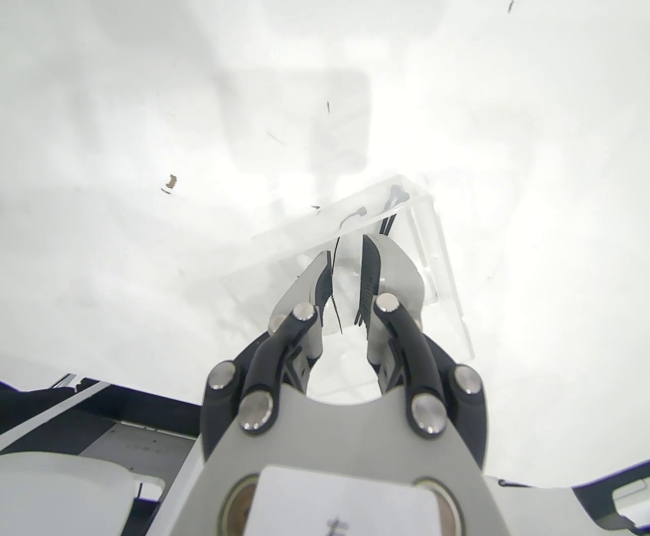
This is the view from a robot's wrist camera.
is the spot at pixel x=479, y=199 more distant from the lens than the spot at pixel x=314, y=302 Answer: yes
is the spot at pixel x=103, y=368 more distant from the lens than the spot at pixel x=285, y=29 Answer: yes
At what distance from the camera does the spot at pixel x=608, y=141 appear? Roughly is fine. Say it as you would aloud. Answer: eleven centimetres
